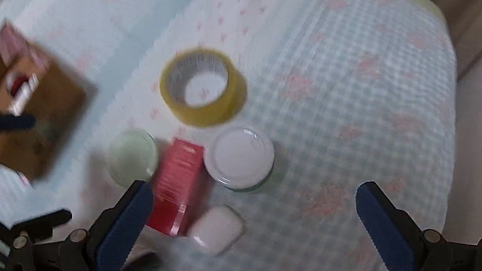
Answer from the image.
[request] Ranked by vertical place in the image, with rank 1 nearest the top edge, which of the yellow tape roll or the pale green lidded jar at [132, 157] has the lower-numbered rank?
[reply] the yellow tape roll
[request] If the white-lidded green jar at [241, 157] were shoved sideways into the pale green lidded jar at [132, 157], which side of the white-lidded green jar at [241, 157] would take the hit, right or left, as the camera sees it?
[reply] left
